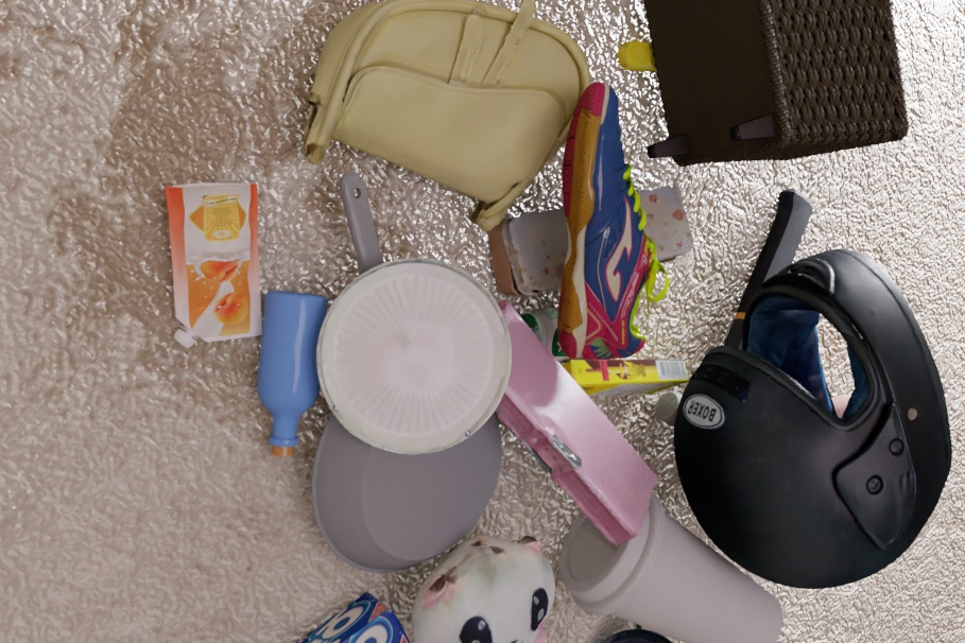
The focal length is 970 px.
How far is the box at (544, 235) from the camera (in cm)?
95.0
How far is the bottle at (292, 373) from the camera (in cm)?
77.7
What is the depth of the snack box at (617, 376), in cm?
97.2
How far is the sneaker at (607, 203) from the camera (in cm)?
85.7
